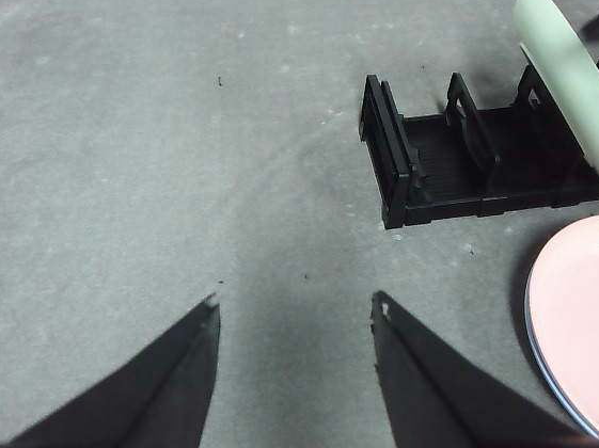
With respect to the gripper tips, the lateral displacement of the pink plate at 578,301 is 22.1 centimetres right.
Taken left-right from the claw, the black rack at 466,160 is located 16.1 centimetres right.
Projected onto the approach axis, the distance from the fingertips to the black rack at 466,160 comes to 34.4 centimetres.
Along the gripper's pointing direction, the pink plate at 578,301 lies ahead of the fingertips by 22.7 centimetres.
